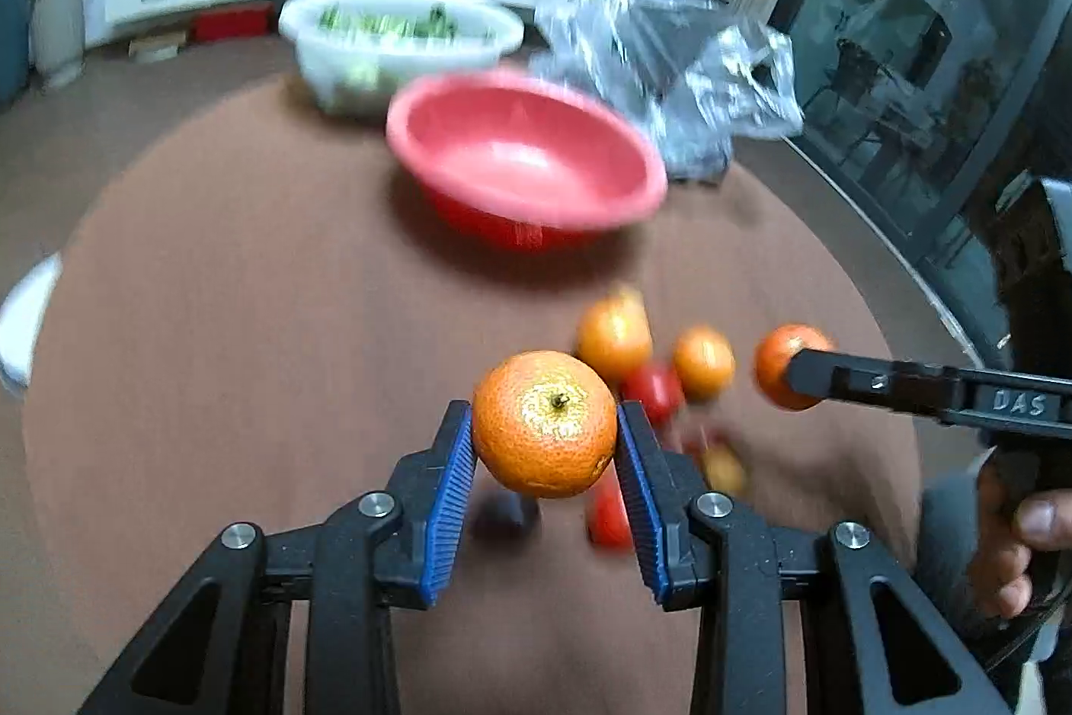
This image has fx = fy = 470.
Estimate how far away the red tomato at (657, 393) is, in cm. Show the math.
Real size ≈ 2.9 cm
Edges: (634, 372), (677, 410)
Size in the image = √((677 − 634)² + (410 − 372)²) = 57 px
Distance from the camera = focal length × real size / size in the image = 470 × 2.9 / 57 = 23.9 cm
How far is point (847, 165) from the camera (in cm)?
213.2
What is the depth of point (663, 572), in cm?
6.8
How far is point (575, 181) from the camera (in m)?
0.372
